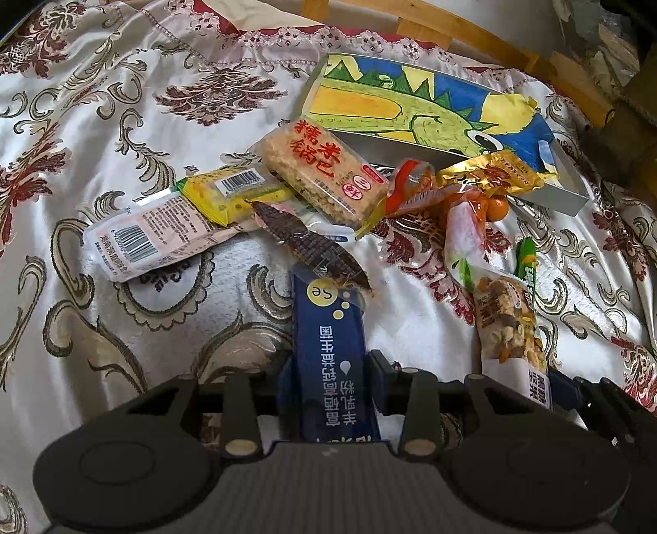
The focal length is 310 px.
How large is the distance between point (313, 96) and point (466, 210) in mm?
274

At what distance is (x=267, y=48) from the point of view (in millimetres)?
377

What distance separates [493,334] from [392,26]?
59.0 cm

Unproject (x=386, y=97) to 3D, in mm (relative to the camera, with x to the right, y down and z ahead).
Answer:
(77, -262, 361)

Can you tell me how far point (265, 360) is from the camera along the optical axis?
140 mm

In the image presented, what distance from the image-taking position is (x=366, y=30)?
364 millimetres

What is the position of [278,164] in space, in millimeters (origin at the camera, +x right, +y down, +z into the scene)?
(-36, -83, 195)

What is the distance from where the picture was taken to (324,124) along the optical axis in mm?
309

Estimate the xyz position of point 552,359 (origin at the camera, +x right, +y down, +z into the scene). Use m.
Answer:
(0.173, 0.058, 0.187)

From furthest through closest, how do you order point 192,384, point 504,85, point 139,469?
point 504,85
point 192,384
point 139,469

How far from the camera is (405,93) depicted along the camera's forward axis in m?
0.373

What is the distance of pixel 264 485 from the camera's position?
48 millimetres

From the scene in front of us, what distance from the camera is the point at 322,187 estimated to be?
199 mm

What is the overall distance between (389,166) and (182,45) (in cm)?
37.9

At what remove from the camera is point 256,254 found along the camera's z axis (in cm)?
17.2

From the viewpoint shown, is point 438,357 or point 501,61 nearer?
point 438,357

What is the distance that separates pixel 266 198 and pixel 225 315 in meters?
0.091

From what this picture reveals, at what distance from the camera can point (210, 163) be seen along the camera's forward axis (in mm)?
236

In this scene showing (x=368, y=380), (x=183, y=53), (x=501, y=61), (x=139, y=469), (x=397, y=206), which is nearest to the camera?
(x=139, y=469)

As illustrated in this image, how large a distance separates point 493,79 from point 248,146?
1.650 ft

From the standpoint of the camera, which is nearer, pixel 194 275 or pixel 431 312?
pixel 194 275

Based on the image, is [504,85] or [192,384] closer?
[192,384]

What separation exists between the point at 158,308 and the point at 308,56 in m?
0.460
